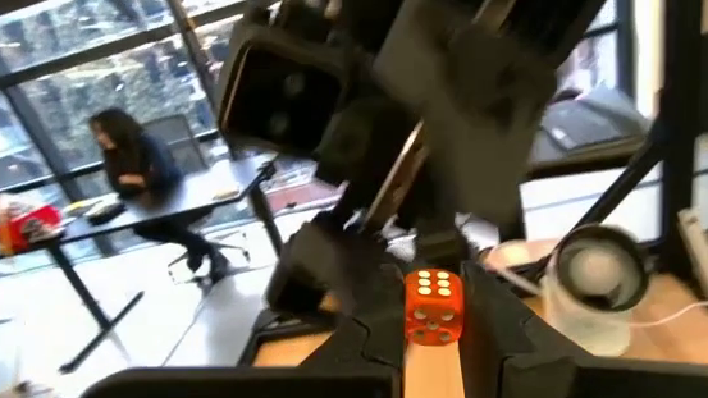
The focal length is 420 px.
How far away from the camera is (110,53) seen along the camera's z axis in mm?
3203

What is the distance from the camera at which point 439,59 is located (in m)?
0.157

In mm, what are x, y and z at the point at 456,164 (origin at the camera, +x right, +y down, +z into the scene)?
(42, -14, 167)

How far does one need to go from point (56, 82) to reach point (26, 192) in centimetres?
101.5

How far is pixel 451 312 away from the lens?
78 millimetres

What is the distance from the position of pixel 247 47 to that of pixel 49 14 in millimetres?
3864

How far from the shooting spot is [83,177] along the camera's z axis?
3562 millimetres

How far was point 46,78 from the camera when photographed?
3.297 meters

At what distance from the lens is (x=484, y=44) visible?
14.8 cm

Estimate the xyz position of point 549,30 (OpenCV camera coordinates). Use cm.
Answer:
(6.7, -5.8, 14.0)

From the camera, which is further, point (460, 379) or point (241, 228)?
point (241, 228)

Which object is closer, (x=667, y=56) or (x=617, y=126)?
(x=667, y=56)

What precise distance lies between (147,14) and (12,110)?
1389mm

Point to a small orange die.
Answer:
(435, 306)

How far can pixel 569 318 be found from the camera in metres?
0.544

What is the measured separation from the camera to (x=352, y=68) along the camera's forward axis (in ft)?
0.587

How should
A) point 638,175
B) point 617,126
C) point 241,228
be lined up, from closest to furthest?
1. point 638,175
2. point 617,126
3. point 241,228

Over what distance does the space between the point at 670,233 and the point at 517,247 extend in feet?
0.826
